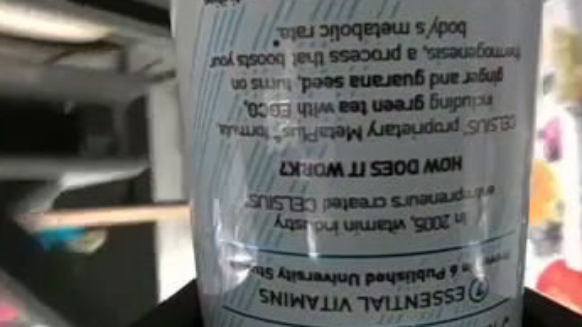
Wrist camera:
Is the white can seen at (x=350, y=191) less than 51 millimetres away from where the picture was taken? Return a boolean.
False

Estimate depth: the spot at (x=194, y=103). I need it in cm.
~7.8 centimetres.

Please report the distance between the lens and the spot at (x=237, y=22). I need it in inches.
~2.8 inches.

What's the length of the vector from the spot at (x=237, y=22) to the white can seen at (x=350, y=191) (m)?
~0.026 metres.

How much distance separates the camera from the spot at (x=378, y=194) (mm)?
~67 millimetres.

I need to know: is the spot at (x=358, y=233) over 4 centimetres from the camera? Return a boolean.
True

